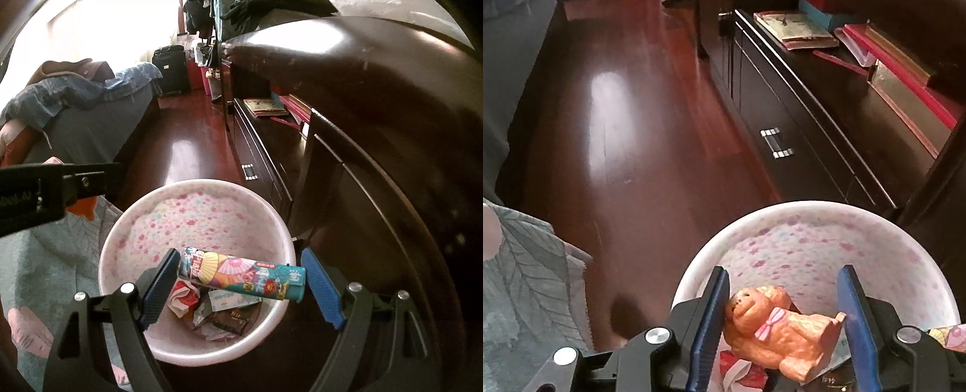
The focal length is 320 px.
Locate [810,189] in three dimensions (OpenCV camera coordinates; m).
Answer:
(0.150, -0.011, 0.541)

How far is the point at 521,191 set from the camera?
879 millimetres

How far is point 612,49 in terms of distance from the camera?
1.356 m

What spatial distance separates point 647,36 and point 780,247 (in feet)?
4.802

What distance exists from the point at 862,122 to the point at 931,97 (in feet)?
0.448

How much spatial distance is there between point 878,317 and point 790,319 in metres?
0.028

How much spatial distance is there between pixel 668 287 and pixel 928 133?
0.618 meters

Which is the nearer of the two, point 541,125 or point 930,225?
point 930,225

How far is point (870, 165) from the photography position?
1.214 feet

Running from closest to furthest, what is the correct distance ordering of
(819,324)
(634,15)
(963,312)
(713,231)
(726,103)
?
(819,324), (963,312), (713,231), (726,103), (634,15)

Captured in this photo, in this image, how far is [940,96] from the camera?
28.9 cm

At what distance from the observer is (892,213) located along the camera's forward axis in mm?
335

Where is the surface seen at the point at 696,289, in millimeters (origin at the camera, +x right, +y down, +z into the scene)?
(-22, 69, 229)

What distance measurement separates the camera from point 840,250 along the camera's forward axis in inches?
11.53

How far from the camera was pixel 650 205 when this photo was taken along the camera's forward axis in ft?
2.784

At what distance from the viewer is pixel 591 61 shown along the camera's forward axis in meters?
1.304

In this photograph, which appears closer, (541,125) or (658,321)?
(658,321)

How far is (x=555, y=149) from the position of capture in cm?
98.0

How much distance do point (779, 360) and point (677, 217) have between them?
74.1cm

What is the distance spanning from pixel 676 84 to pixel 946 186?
107.9 centimetres

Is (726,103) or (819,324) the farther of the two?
(726,103)

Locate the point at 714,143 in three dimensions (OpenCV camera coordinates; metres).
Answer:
(-0.034, -0.157, 0.965)

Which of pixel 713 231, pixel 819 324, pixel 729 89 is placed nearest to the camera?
pixel 819 324
